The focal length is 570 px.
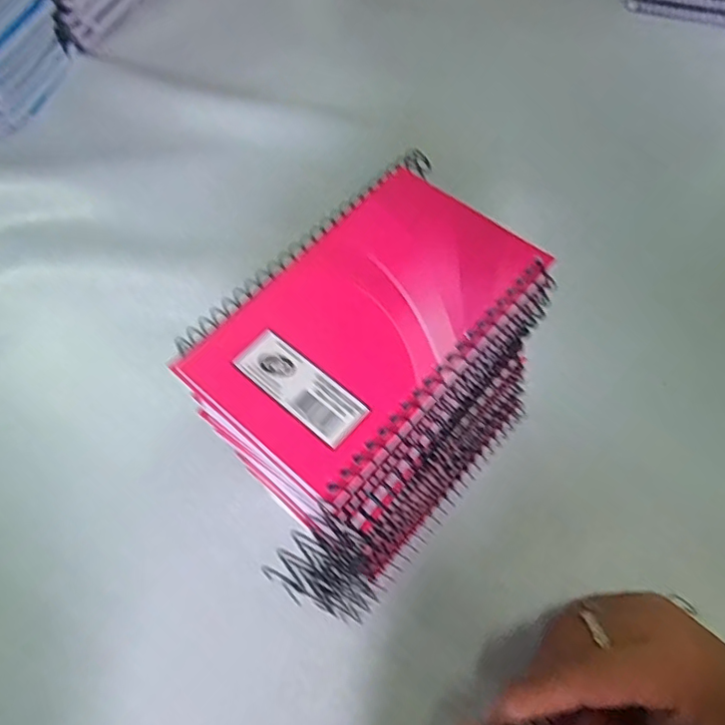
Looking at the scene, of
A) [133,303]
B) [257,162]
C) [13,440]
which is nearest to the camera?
[13,440]

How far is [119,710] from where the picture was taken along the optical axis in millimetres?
272

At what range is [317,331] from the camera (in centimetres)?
21.7

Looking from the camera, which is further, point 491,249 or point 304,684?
point 304,684

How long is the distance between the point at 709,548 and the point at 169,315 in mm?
341

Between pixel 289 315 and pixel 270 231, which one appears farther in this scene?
pixel 270 231

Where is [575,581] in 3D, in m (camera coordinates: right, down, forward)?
(0.109, 0.112, 0.294)

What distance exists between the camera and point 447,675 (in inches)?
10.84

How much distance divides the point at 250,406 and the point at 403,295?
7.2 centimetres

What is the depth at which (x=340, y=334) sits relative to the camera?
216 millimetres

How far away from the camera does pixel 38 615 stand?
293 mm

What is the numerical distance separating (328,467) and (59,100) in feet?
1.482

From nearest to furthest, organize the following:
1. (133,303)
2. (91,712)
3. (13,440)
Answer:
(91,712) → (13,440) → (133,303)

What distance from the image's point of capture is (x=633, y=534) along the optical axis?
301 millimetres

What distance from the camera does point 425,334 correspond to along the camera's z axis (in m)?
0.213

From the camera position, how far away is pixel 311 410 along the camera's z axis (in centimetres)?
20.1

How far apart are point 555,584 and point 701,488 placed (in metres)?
0.097

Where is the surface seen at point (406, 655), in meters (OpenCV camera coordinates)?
(0.021, 0.143, 0.281)

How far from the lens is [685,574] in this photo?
289 millimetres

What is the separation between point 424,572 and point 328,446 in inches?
5.26

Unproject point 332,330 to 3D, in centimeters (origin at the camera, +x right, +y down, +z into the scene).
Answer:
(-1.1, -1.2, 21.7)

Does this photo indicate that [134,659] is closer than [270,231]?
Yes

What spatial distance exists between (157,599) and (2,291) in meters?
0.242
